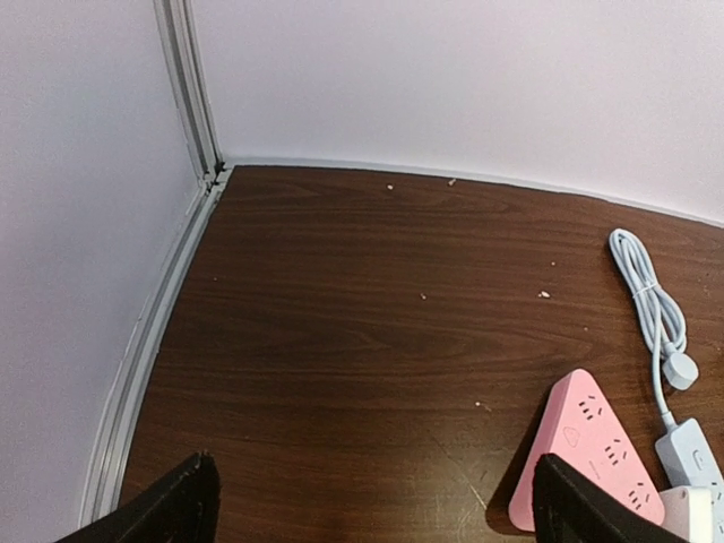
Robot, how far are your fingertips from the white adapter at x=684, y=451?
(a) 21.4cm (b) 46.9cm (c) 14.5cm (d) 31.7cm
d

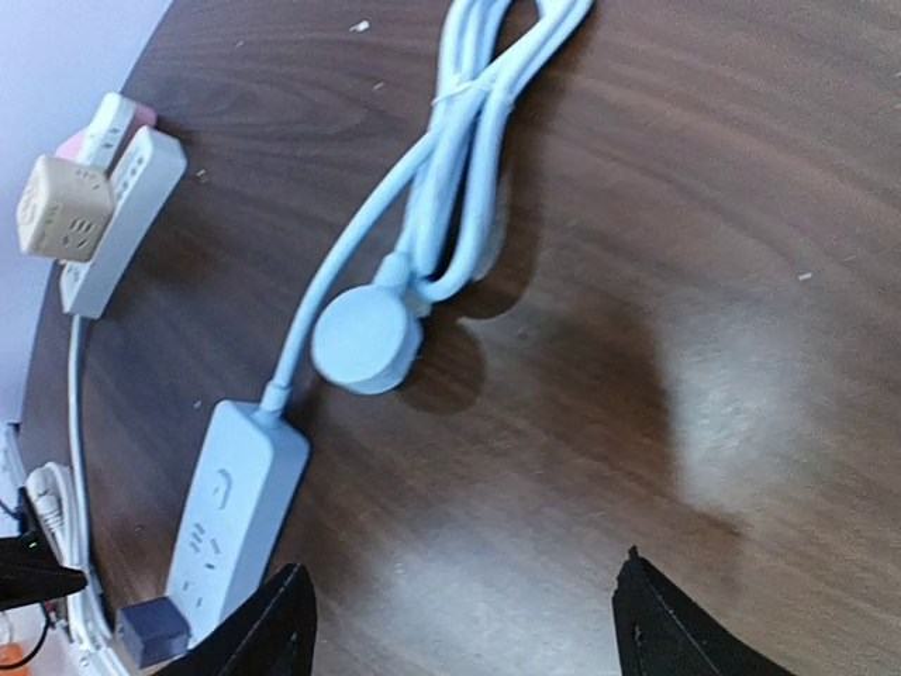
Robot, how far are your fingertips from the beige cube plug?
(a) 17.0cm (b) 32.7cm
b

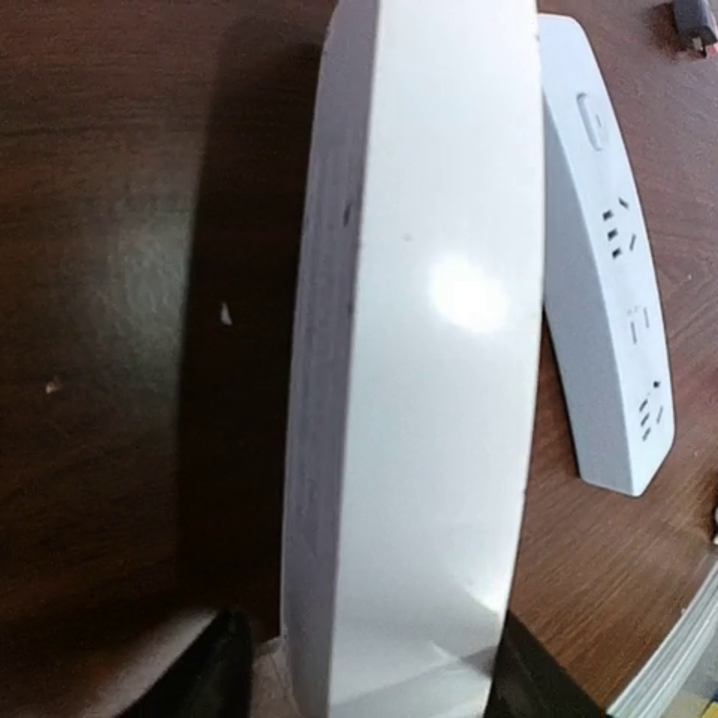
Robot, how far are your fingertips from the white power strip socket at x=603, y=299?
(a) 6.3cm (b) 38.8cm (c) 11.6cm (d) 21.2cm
c

